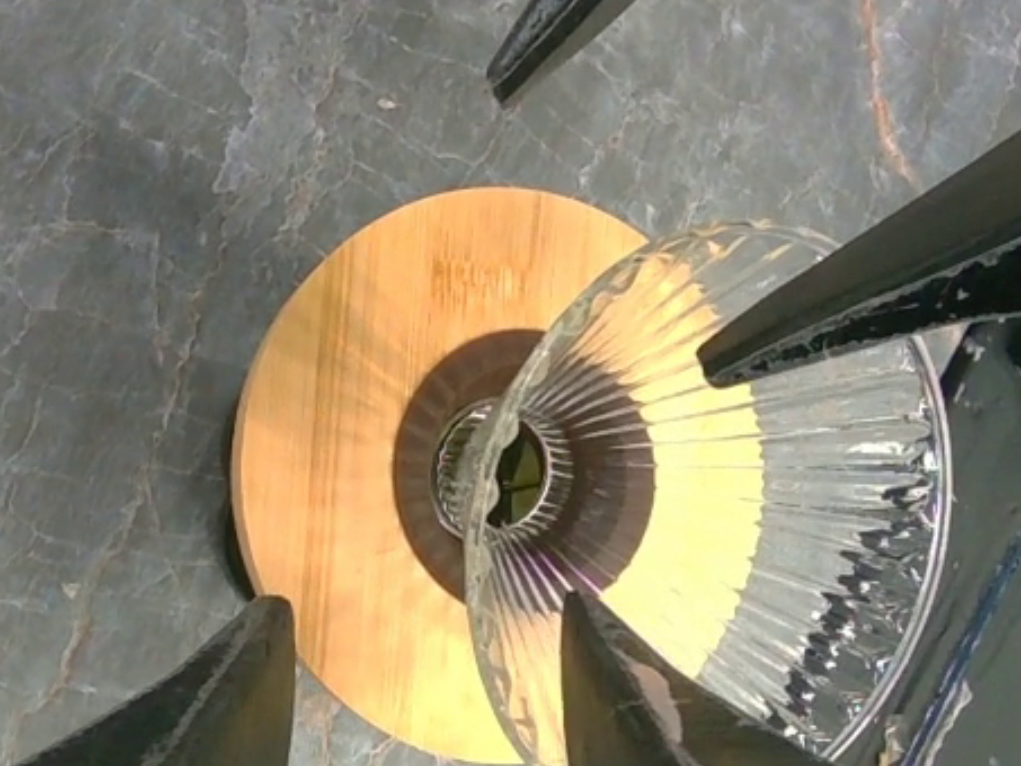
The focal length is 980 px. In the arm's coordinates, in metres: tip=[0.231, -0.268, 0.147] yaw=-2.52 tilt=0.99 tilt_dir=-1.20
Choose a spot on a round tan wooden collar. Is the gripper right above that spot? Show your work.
Round tan wooden collar: pixel (411, 323)
Spot straight below the gripper: (353, 605)
Gap right in the image ≈ 0.012 m
Gap up in the image ≈ 0.056 m
Image right, in the arm's axes = (cos(yaw), sin(yaw)) = (cos(-2.52), sin(-2.52)) = (-0.813, -0.582)
Image up, in the arm's axes = (-sin(yaw), cos(yaw)) = (0.582, -0.813)
Move = gap right × image right + gap up × image up = 0.012 × (-0.813, -0.582) + 0.056 × (0.582, -0.813) = (0.023, -0.053) m
New position = tip + move = (0.231, -0.268) + (0.023, -0.053) = (0.254, -0.321) m
Length of the move = √(0.023² + (-0.053)²) = 0.058 m
Lined up (within 0.02 m)? 0.058 ≥ 0.02, so no
